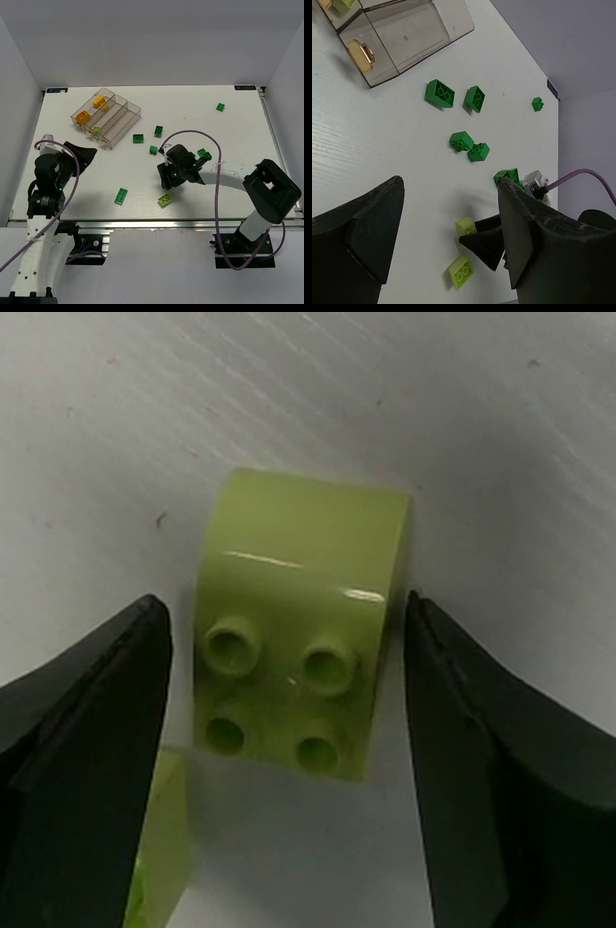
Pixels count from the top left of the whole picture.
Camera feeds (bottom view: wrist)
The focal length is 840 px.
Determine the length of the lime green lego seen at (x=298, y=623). My estimate is 4.9 centimeters.
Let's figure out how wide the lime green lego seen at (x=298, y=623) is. Something like 3.2 centimeters.
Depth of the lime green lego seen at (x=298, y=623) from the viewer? Somewhere near 13.3 centimeters.
